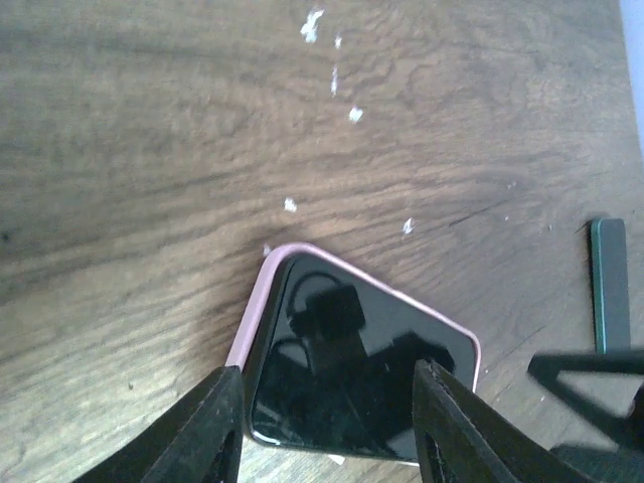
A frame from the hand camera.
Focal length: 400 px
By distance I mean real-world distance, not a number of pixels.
Going straight from the point at (93, 447) to the point at (108, 332) covers 3.6 cm.
Going straight from the point at (197, 245) to the point at (332, 53) covers 11.6 cm.
Going straight from the point at (625, 429) to the point at (335, 372) covers 16.8 cm.
The scene depth at the point at (228, 407) is 7.8 cm.
From the look of it, the point at (197, 245) is 14.7 cm from the camera.
The z-distance from the camera to the point at (332, 53) is 19.3 cm.
